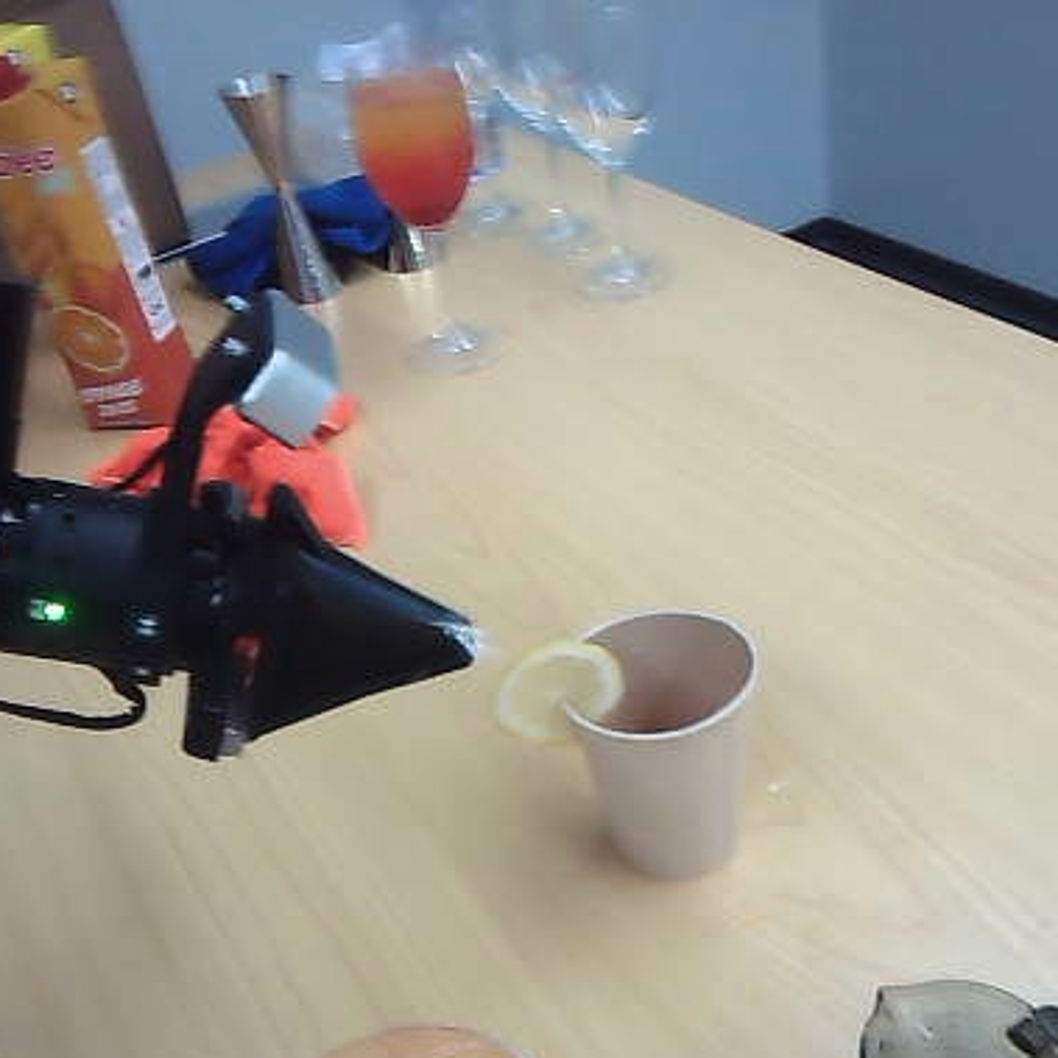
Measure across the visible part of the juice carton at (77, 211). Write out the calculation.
Actual span ≈ 8.0 cm
Opposite edges: (7, 244), (126, 189)
Apparent span = √((126 − 7)² + (244 − 189)²) = 131 px
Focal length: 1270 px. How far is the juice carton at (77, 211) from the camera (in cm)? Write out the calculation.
Depth = focal length × actual span ÷ apparent span = 1270 × 8.0 ÷ 131 = 77.6 cm
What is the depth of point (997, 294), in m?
2.43
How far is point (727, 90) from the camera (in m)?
2.41
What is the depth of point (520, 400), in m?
0.85
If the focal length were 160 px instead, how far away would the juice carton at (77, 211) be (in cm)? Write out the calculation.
Depth = focal length × actual span ÷ apparent span = 160 × 8.0 ÷ 131 = 9.8 cm
